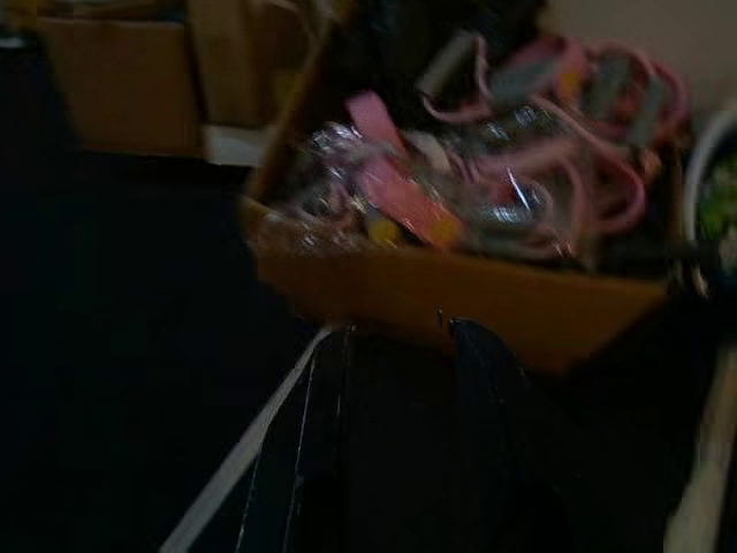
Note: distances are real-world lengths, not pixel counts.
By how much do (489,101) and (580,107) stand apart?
11.5 centimetres

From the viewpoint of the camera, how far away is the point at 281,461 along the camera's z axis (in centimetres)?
6.6

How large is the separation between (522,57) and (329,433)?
26.16 inches

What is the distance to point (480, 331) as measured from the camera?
96mm

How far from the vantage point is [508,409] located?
72 millimetres

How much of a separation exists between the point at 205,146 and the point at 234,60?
21.1 cm

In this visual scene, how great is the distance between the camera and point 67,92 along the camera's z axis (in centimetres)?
91.0

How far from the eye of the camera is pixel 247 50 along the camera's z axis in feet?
2.651

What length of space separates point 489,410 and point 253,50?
87.5 centimetres

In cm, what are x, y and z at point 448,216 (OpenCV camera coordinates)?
(8.8, -6.2, 53.6)

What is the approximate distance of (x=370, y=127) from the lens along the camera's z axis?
1.969 ft

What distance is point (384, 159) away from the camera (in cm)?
52.8

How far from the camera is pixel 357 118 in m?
0.610

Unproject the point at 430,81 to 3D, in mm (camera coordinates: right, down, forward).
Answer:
(79, -255, 630)

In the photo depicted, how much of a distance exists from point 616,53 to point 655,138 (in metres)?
0.124

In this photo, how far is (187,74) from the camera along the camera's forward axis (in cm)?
86.1

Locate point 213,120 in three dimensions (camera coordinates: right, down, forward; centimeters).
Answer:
(-31.2, -29.5, 92.1)

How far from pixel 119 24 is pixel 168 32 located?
8.9cm
